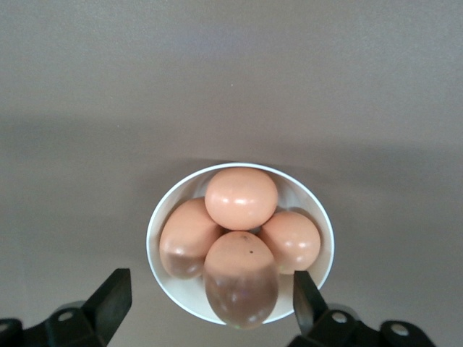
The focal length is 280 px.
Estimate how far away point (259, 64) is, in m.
0.18
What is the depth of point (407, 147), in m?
0.20
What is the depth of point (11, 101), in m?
0.20
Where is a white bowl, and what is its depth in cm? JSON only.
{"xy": [187, 293], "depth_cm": 19.5}
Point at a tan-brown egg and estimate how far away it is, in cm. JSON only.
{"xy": [290, 234], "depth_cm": 17.6}
